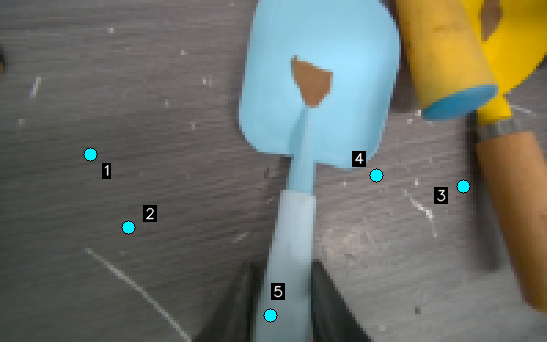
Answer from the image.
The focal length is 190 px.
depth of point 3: 11 cm
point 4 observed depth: 10 cm
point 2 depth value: 9 cm
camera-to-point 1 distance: 9 cm
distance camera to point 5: 7 cm
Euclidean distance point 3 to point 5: 12 cm
